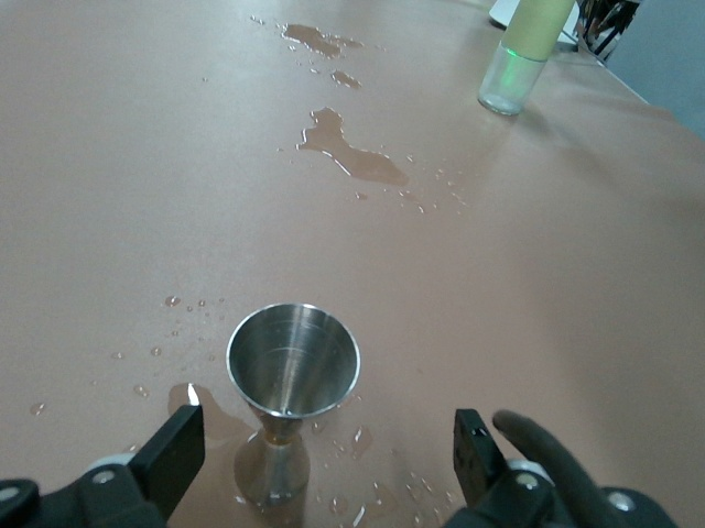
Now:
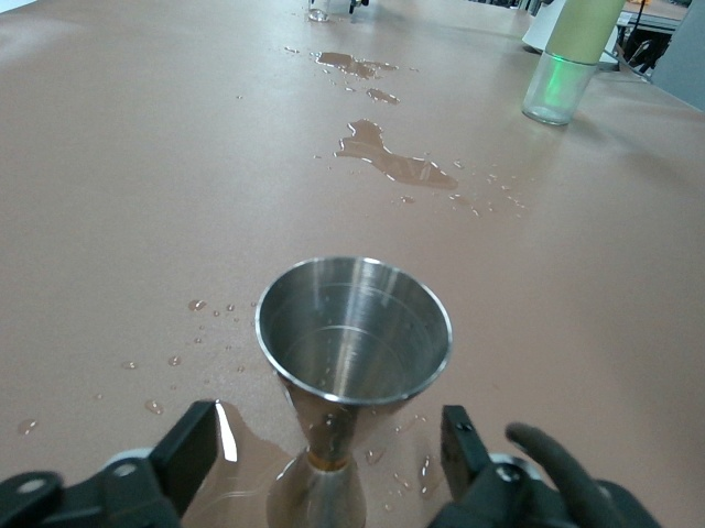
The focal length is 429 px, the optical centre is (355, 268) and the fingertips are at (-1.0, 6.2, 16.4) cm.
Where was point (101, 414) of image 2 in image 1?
[98, 397]
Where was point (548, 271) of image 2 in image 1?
[477, 268]
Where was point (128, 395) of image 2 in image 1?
[119, 381]
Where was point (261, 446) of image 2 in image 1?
[229, 421]
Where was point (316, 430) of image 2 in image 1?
[270, 422]
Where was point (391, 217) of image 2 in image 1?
[345, 214]
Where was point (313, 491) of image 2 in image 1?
[268, 458]
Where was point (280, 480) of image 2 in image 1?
[244, 447]
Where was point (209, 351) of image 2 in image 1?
[185, 342]
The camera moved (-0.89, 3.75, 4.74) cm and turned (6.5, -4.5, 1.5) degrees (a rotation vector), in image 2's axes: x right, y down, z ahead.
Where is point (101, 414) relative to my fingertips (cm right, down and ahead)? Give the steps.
Same point in image 1: (98, 397)
Lens distortion: small
Corrected for the turn = (98, 397) rotated by (-6.5, 4.5, -1.5) degrees = (136, 452)
Shift in y = 452 - 414 = 38 px
Pixels from centre = 452 - 268 = 184 px
Depth = (focal length * move down - pixels from centre * move ahead) / shift = (429 * 3.75 - 184 * 4.74) / 38 = (1608.75 - 872.16) / 38 = 736.59 / 38 = 19.4 cm
Right of the camera = (x - centre x) * depth / focal length = (101 - 355) * 19.4 / 429 = -11.5 cm
Down from the camera = (y - centre y) * depth / focal length = (414 - 268) * 19.4 / 429 = 6.6 cm
From the fingertips = (right, down, depth) - fingertips = (-11.5, 6.6, 19.4) - (-1.0, 6.2, 16.4) = (-10.5, 0.4, 3.0) cm
Between the fingers? no
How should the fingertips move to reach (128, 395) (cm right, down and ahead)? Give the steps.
Same point in image 1: (119, 381)
Lens distortion: small
Corrected for the turn = (119, 381) rotated by (-6.5, 4.5, -1.5) degrees = (157, 435)
Shift in y = 435 - 395 = 40 px
Pixels from centre = 435 - 268 = 167 px
Depth = (focal length * move down - pixels from centre * move ahead) / shift = (429 * 3.75 - 167 * 4.74) / 40 = (1608.75 - 791.58) / 40 = 817.17 / 40 = 20.4 cm
Right of the camera ~ -11.0 cm
Down from the camera ~ 6.1 cm
From the fingertips = (right, down, depth) - fingertips = (-11.0, 6.1, 20.4) - (-1.0, 6.2, 16.4) = (-10.0, -0.1, 4.0) cm
Between the fingers? no
